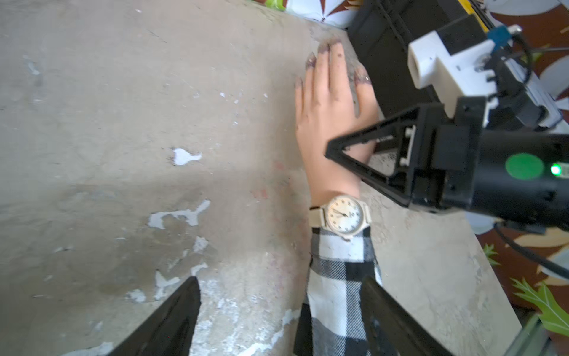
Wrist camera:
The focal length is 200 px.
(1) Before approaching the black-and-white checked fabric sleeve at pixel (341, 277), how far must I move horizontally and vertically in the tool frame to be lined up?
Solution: 50 millimeters to the right, 58 millimeters down
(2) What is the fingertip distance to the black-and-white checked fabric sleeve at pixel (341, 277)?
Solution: 91 millimeters
